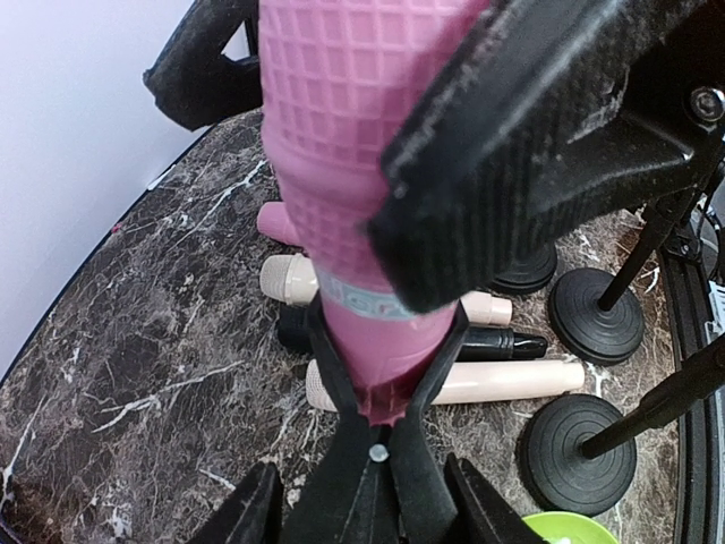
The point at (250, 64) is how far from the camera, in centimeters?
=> approx. 7.2 cm
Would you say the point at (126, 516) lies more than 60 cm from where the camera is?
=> no
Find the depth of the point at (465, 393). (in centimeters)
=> approx. 28.6 cm
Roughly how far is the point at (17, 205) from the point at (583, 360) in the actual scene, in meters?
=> approx. 0.635 m
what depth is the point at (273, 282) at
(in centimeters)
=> approx. 34.7 cm
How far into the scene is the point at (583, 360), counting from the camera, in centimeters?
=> approx. 31.8 cm
